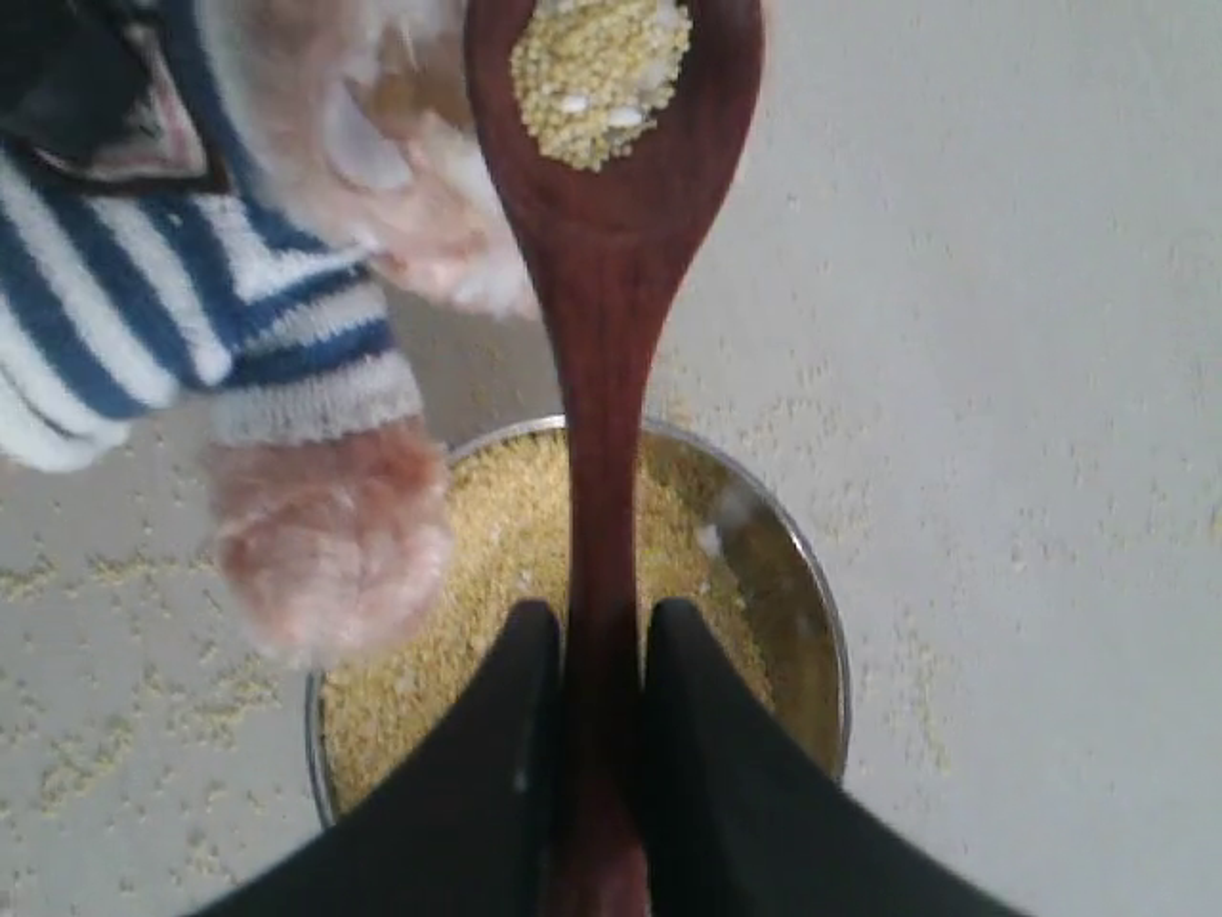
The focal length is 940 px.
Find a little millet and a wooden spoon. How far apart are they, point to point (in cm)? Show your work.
Little millet: pixel (596, 54), depth ~ 11.1 cm
Wooden spoon: pixel (608, 268), depth ~ 10.9 cm
Offset across the image ~ 2.5 cm
Depth offset = 11.1 - 10.9 = 0.2 cm
Straight-line distance = sqrt(offset across the image**2 + depth offset**2) = sqrt(2.5**2 + 0.2**2) = 2.5 cm
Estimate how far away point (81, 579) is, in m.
0.263
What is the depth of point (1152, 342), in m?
0.376
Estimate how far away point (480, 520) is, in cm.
24.9
